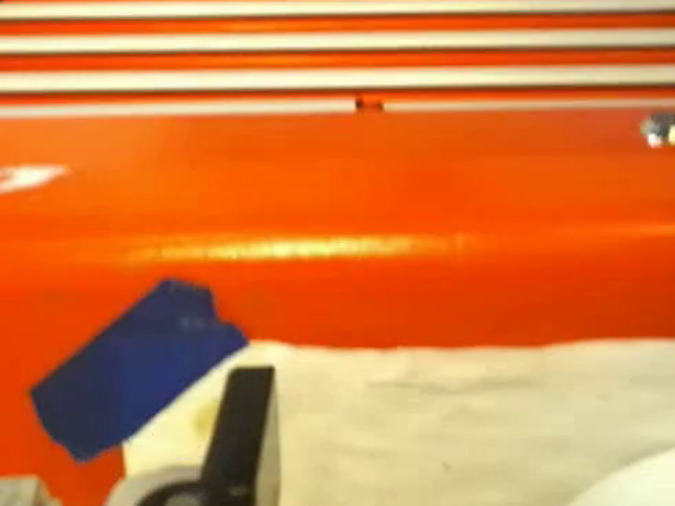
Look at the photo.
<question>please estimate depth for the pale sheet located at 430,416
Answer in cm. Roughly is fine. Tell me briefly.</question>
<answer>Maybe 26 centimetres.</answer>
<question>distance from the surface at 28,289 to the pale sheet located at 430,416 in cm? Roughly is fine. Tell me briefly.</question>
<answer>11 centimetres</answer>
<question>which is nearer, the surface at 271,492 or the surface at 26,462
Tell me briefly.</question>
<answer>Looks like the surface at 271,492.</answer>
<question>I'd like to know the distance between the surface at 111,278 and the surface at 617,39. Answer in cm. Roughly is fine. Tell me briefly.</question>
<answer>Just about 23 centimetres.</answer>
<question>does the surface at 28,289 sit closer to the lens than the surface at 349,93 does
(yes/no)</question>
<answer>Yes</answer>
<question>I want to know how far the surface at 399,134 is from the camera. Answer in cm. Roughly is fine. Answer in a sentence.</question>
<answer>It's 28 centimetres away.</answer>
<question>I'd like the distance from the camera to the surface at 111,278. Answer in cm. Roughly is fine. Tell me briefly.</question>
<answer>Estimated at 24 centimetres.</answer>
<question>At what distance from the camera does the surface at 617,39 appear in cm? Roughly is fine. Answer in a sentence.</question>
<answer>It's about 38 centimetres away.</answer>
